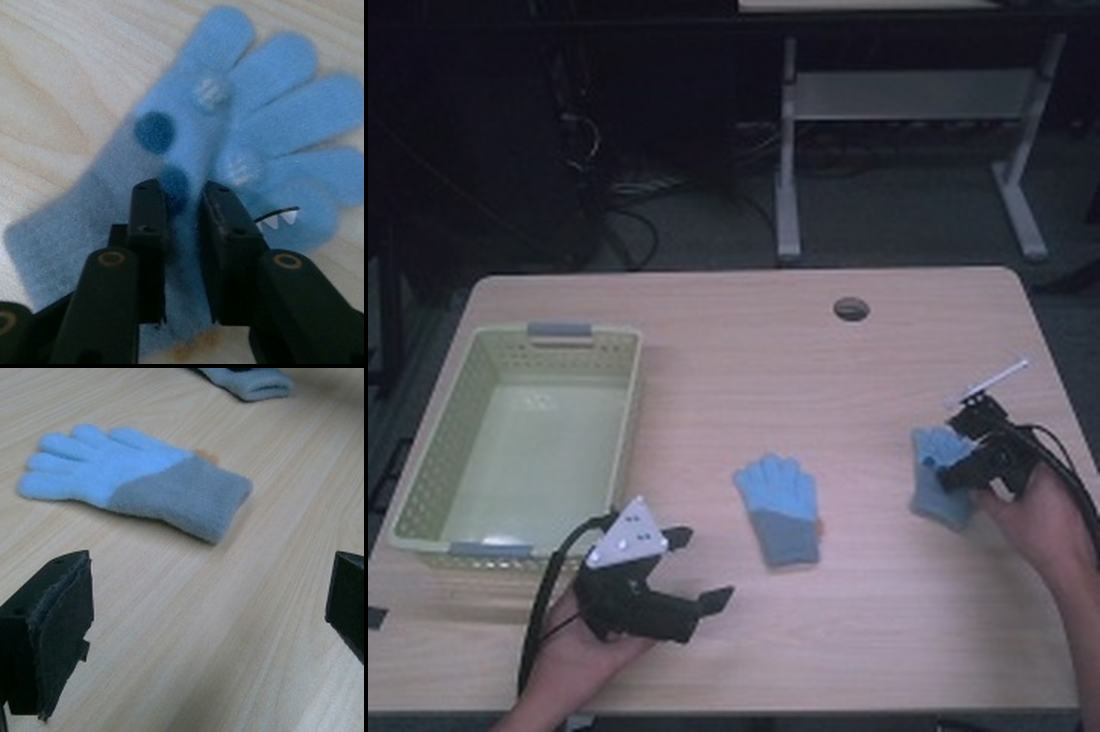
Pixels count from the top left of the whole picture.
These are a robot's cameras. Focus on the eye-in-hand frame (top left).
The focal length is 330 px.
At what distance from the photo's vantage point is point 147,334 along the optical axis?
0.090m

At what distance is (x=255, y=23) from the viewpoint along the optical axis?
122mm

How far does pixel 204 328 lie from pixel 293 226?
48 mm

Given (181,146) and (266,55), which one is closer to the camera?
(181,146)

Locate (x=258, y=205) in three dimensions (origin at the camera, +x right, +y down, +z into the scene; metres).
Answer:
(0.026, 0.008, 0.118)

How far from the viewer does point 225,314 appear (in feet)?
0.248

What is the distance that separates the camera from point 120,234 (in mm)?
83

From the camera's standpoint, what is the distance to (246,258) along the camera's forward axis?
0.074 meters

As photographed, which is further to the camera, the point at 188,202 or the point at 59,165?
the point at 59,165

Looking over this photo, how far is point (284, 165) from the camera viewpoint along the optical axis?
11.8 cm

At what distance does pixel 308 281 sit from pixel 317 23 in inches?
3.87

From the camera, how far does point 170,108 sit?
0.106 m

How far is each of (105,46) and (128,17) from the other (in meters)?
0.014

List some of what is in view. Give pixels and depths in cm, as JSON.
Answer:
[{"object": "light blue glove", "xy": [273, 107], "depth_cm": 12.0}]

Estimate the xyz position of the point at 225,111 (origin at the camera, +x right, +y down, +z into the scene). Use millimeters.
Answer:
(15, -25, 119)

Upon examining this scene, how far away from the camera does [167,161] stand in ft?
0.313

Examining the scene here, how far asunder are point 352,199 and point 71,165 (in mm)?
98

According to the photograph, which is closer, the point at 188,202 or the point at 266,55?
the point at 188,202
